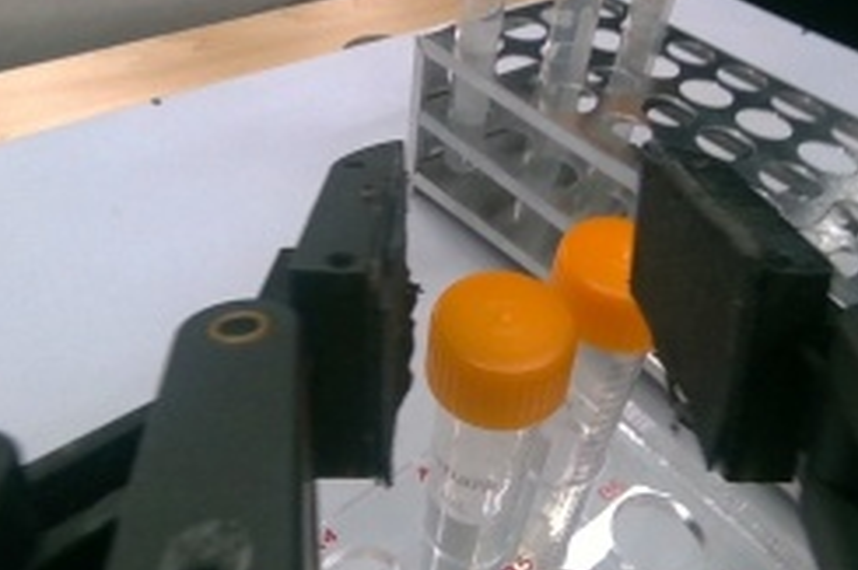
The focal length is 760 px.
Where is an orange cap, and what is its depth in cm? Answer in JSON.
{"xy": [499, 361], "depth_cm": 9.9}
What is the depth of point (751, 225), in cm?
7.4
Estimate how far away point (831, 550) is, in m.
0.07
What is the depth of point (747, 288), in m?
0.07
